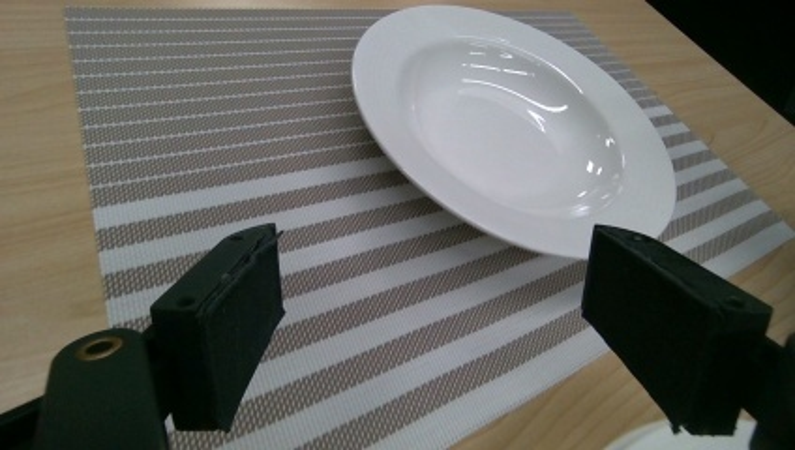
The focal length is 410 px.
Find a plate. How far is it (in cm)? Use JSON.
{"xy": [503, 122], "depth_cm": 28.9}
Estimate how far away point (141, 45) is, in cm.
24.0
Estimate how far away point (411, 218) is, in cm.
22.4
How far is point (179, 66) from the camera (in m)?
0.239
